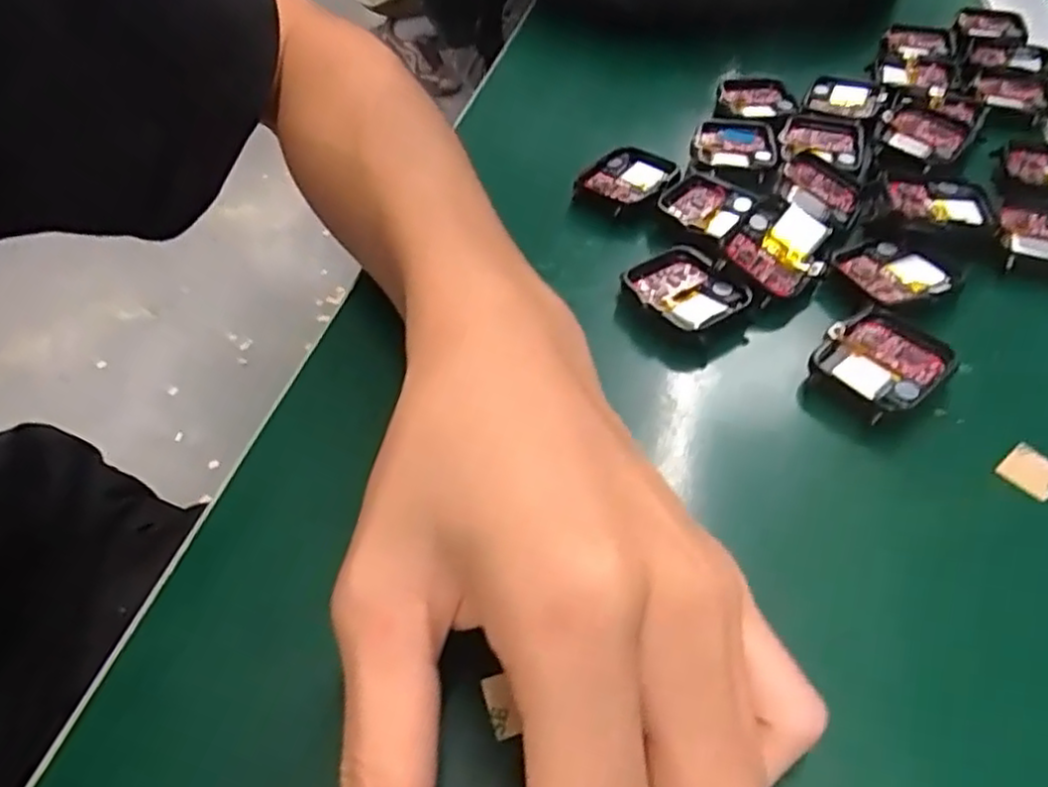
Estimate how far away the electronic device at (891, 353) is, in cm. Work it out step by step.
Endpoints: (827, 329), (935, 390)
Actual size ≈ 4.2 cm
Size in the image = sqrt((935 - 827)^2 + (390 - 329)^2) = 124 px
Focal length ≈ 700 px
Distance from the camera = focal length * actual size / size in the image = 700 * 4.2 / 124 = 23.7 cm
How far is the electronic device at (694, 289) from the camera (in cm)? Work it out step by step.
Endpoints: (620, 277), (752, 296)
Actual size ≈ 5.1 cm
Size in the image = sqrt((752 - 620)^2 + (296 - 277)^2) = 133 px
Distance from the camera = focal length * actual size / size in the image = 700 * 5.1 / 133 = 26.8 cm
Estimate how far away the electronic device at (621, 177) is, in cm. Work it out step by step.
Endpoints: (574, 198), (680, 170)
Actual size ≈ 5.0 cm
Size in the image = sqrt((680 - 574)^2 + (198 - 170)^2) = 110 px
Distance from the camera = focal length * actual size / size in the image = 700 * 5.0 / 110 = 31.8 cm
